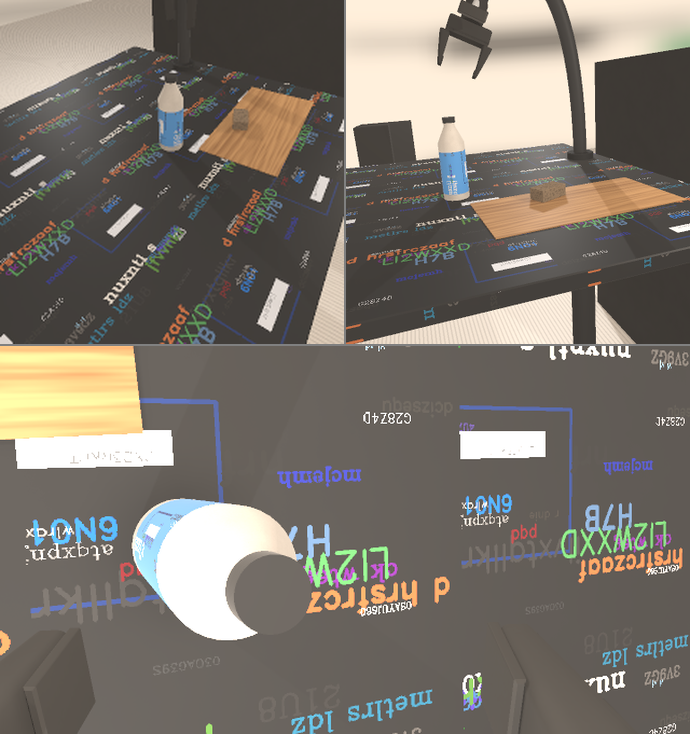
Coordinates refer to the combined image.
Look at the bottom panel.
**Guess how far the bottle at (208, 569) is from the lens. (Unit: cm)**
24.0

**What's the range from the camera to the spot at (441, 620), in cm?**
49.0

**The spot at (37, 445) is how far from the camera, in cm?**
35.6

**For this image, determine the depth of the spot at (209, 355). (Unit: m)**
0.394

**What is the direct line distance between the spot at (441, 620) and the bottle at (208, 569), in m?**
0.290

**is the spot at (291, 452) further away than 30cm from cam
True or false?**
true

